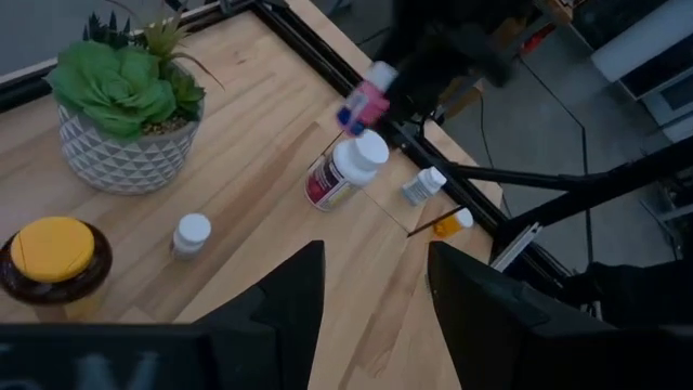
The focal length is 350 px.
how much left or right till im lined up with the yellow cap
Answer: left: 22.7 centimeters
Right or left: which way to slide the gripper toward the small white bottle at (191, 234)?
Answer: left
Along the gripper's axis, how far is the yellow cap ahead of the jaws?
Answer: 12.7 centimeters
Along the approach direction, how far must the gripper still advance to reach the small white bottle at (191, 234)?
Answer: 24.6 centimeters
